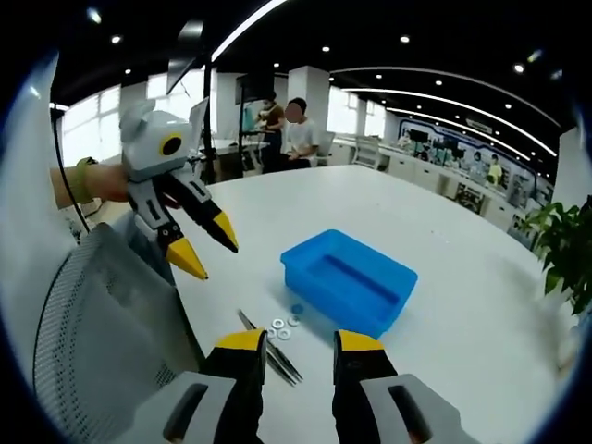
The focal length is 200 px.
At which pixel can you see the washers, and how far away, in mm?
[279, 326], 225 mm

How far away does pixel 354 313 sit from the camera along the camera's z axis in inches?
7.71

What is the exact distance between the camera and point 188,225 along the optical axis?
420mm

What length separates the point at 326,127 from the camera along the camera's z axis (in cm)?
389.6

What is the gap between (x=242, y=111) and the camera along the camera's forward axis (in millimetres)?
1612

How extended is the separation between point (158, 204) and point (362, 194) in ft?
2.123

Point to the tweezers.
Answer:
(270,351)

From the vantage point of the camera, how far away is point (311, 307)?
25.5 centimetres

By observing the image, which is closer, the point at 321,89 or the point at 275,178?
the point at 275,178

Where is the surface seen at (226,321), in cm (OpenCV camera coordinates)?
(-9.3, 10.9, 22.3)

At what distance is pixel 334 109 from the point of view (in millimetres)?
4661

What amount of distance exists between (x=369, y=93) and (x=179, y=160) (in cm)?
662.0

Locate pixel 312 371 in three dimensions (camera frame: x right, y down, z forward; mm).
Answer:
(15, 147, 177)

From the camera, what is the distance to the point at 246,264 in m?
0.322

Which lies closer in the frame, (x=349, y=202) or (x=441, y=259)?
(x=441, y=259)

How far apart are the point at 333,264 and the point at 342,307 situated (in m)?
0.127

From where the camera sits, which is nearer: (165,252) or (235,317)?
(165,252)

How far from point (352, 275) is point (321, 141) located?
87.37 inches

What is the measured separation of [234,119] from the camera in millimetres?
3708
